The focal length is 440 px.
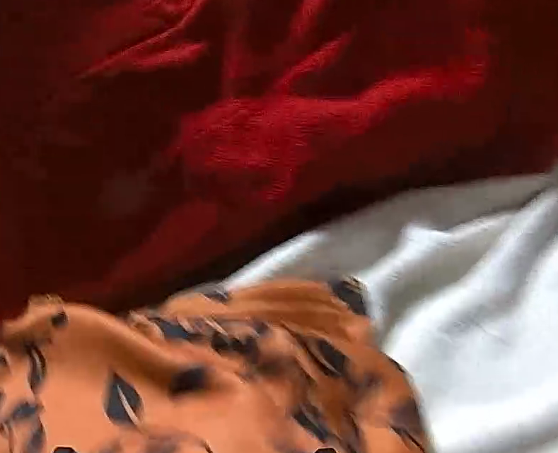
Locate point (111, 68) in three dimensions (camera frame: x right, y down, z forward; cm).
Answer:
(-12.3, -13.2, 31.2)

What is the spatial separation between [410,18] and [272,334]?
22.9 centimetres

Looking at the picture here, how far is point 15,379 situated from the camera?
0.624ft

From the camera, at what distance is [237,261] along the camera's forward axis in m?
0.298

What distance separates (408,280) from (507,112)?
0.136 metres

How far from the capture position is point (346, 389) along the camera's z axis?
0.531ft

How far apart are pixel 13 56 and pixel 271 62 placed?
225mm

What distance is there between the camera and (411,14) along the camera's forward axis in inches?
10.39

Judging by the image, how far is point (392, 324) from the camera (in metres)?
0.229

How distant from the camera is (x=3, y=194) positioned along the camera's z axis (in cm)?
30.8

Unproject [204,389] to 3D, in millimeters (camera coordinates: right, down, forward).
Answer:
(-29, 66, 166)

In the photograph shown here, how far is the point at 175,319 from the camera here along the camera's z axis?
0.199 metres

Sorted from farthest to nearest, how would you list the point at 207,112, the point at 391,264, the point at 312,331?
1. the point at 207,112
2. the point at 391,264
3. the point at 312,331

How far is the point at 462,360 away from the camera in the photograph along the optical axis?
0.199 meters

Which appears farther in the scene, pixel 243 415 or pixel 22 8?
pixel 22 8

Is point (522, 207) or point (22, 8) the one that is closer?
point (522, 207)

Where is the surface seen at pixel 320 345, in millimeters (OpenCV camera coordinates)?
(18, 49, 178)

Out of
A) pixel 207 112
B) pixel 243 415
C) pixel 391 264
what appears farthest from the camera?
pixel 207 112

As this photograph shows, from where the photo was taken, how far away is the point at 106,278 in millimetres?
307

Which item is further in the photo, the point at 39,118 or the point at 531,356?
the point at 39,118

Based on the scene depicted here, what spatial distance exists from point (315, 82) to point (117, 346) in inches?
8.13

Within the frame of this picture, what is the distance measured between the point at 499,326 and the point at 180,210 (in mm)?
217

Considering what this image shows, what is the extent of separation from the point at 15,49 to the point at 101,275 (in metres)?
0.225
